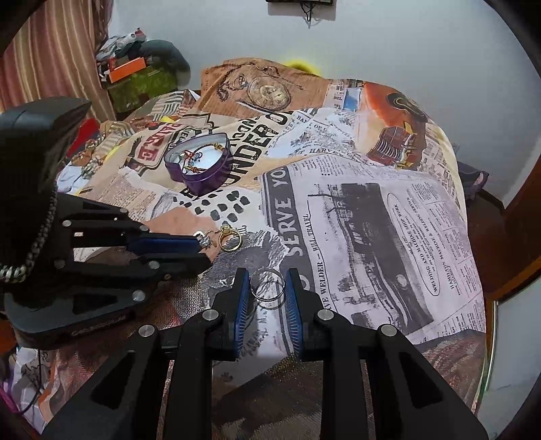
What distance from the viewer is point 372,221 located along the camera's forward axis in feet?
0.647

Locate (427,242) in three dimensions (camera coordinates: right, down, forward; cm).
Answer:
(18.1, 2.0, 17.8)

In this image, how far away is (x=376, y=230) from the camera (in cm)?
19.1

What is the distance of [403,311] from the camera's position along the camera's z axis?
131 mm

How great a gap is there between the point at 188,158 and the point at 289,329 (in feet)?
0.835

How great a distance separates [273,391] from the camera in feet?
0.277

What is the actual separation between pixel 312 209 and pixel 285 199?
0.027 m

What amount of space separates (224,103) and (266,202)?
0.442m

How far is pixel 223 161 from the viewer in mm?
260

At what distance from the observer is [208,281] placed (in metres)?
0.144

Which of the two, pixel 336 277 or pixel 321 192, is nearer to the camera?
pixel 336 277

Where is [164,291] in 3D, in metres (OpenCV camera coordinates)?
(-0.070, 0.048, 0.130)

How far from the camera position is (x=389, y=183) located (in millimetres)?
230

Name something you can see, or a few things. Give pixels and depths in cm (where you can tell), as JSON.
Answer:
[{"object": "newspaper-print cloth", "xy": [372, 203], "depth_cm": 20.9}, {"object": "starry earring", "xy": [203, 241], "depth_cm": 16.8}, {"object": "purple heart-shaped tin", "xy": [203, 178], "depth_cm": 24.4}, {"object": "clear ring", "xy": [267, 283]}, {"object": "gold ring", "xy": [229, 241]}, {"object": "orange box", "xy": [127, 69], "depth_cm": 91.3}]

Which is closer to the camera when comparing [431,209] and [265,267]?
[265,267]

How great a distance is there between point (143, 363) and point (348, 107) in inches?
27.09

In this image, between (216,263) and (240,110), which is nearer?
(216,263)

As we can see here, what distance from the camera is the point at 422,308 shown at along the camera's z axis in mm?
133
